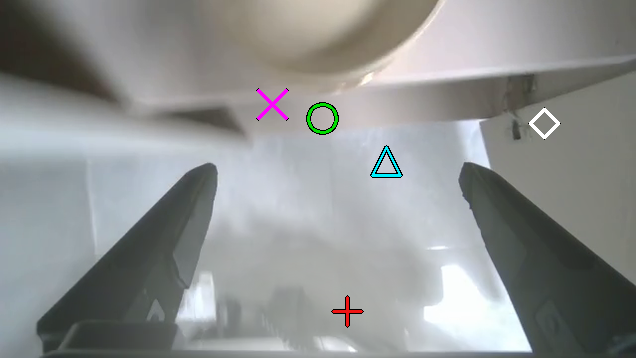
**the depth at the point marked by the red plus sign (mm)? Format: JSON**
{"value_mm": 682}

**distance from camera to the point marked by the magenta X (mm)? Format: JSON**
{"value_mm": 644}

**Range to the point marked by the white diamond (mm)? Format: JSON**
{"value_mm": 367}

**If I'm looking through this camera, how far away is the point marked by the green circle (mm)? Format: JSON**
{"value_mm": 637}

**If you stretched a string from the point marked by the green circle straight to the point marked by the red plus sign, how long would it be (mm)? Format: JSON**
{"value_mm": 405}

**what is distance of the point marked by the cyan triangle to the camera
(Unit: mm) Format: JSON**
{"value_mm": 655}

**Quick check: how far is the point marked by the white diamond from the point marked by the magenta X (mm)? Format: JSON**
{"value_mm": 451}

